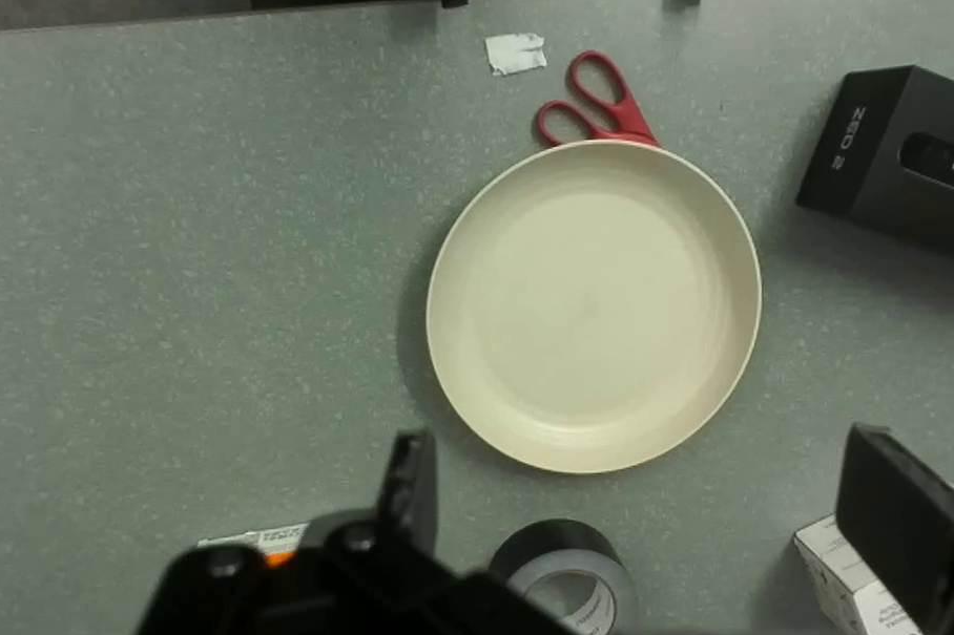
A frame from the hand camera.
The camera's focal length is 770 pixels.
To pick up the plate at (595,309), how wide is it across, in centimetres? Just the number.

25.4

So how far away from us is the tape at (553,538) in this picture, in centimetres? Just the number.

61.4

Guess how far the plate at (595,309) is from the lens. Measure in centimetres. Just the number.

59.8

